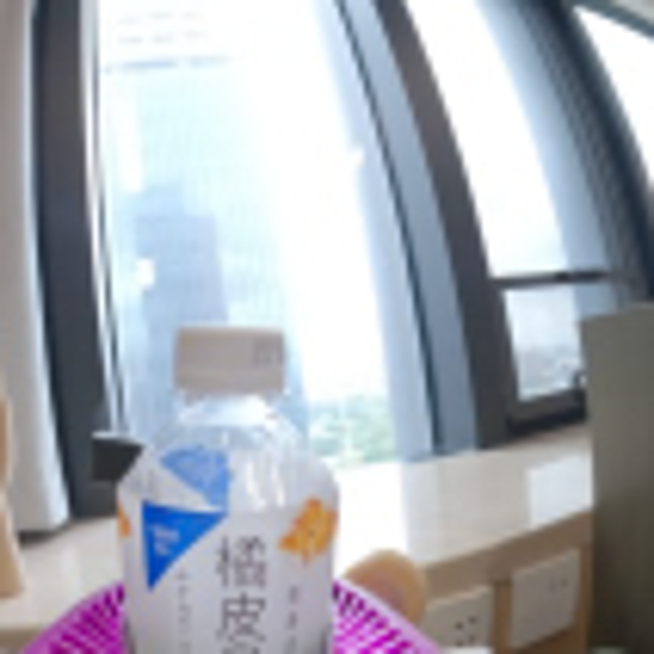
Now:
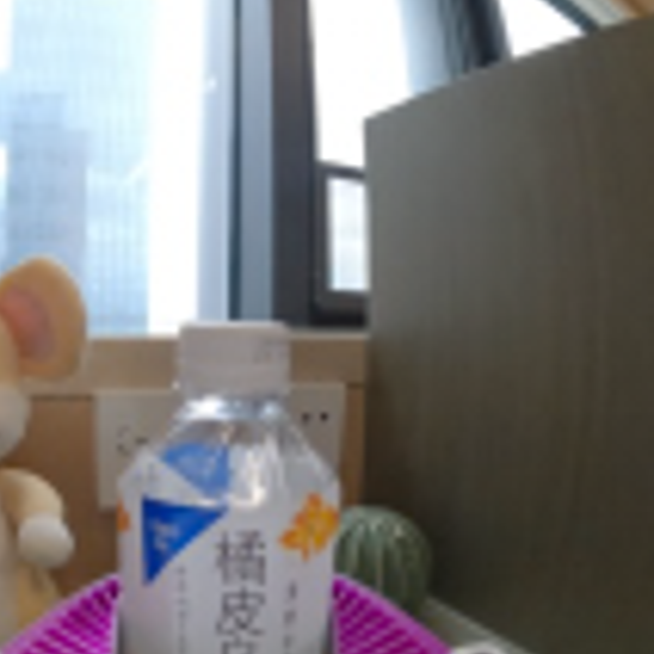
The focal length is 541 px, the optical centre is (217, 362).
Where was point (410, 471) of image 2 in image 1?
[629, 609]
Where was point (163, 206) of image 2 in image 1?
[358, 347]
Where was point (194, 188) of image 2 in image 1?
[383, 323]
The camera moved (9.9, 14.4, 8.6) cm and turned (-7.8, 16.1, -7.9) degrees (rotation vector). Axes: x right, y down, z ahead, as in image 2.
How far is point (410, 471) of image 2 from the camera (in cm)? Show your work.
Same point in image 1: (629, 609)
Lens distortion: too large to triangulate
Depth ≈ 40.7 cm
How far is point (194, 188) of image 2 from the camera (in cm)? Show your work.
Same point in image 1: (383, 323)
Lens distortion: too large to triangulate
Depth ≈ 106.6 cm
